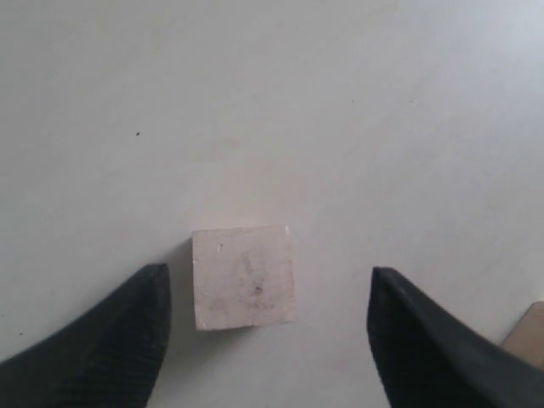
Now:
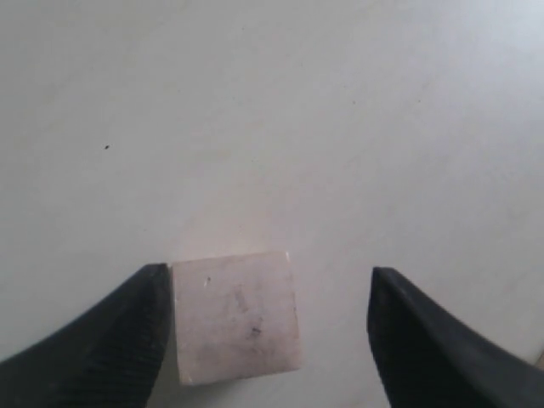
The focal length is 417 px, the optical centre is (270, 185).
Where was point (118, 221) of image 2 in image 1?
[145, 196]
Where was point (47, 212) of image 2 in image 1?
[86, 187]
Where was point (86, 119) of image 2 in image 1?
[119, 108]
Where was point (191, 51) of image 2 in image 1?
[211, 50]
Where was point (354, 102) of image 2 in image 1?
[354, 99]
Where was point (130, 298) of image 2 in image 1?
on the gripper
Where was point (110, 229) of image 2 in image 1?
[138, 203]
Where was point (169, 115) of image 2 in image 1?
[190, 106]
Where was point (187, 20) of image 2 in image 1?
[208, 22]
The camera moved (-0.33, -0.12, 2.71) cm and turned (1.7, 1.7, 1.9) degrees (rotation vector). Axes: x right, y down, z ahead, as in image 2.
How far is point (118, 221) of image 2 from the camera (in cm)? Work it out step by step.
Match in image 1: (145, 196)
Lens distortion: small
With the camera's turn undone = (145, 196) rotated by (-1.7, -1.7, -1.9) degrees = (132, 213)
Parallax in x = 132 - 118 = 14 px
Pixels from centre = 132 - 270 = -138 px
Depth = (focal length * move right - pixels from centre * move ahead) / parallax = (417 * (-0.33) - (-138) * 2.71) / 14 = (-137.61 - (-373.98)) / 14 = 236.37 / 14 = 16.9 cm
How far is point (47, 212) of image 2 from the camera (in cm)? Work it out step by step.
Match in image 1: (86, 187)
Lens distortion: small
With the camera's turn undone = (86, 187) rotated by (-1.7, -1.7, -1.9) degrees = (71, 206)
Parallax in x = 71 - 47 = 24 px
Pixels from centre = 71 - 270 = -199 px
Depth = (focal length * move right - pixels from centre * move ahead) / parallax = (417 * (-0.33) - (-199) * 2.71) / 24 = (-137.61 - (-539.29)) / 24 = 401.68 / 24 = 16.7 cm
